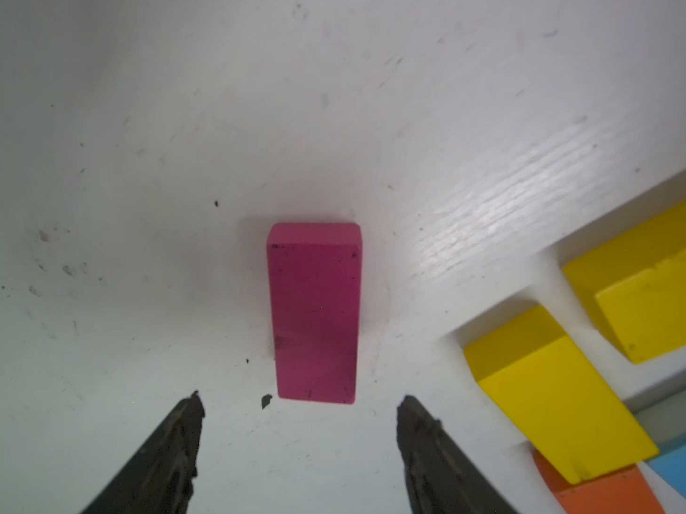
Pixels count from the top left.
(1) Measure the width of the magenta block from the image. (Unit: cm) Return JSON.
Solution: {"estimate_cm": 2.8}
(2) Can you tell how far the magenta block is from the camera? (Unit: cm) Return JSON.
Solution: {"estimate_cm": 10.1}
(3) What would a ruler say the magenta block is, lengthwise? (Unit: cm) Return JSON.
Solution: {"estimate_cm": 6.2}
